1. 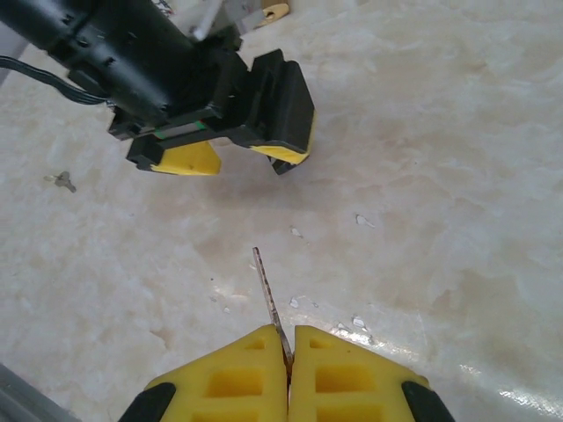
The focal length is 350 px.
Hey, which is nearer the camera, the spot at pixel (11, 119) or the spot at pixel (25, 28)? the spot at pixel (25, 28)
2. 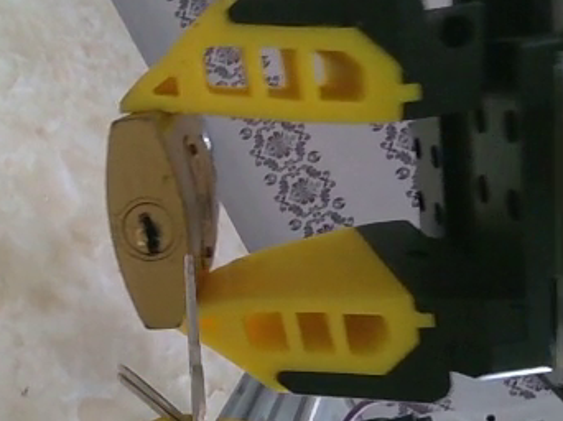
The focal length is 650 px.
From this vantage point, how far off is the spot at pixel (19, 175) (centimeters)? approx. 41.0 centimeters
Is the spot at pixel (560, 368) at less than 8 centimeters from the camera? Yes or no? no
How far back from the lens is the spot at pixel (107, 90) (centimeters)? approx. 57.8 centimeters
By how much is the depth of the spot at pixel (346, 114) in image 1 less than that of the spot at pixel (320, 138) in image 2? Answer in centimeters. 43.2 centimeters
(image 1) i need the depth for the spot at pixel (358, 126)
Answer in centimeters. approx. 28.9 centimeters
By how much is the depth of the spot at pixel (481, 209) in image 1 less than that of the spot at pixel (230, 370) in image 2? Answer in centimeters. 33.0 centimeters
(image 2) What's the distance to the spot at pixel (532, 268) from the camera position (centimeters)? approx. 13.7 centimeters
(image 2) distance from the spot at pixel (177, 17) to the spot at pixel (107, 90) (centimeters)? approx. 19.2 centimeters
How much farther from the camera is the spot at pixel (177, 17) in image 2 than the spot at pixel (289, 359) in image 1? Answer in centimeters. 65.7 centimeters
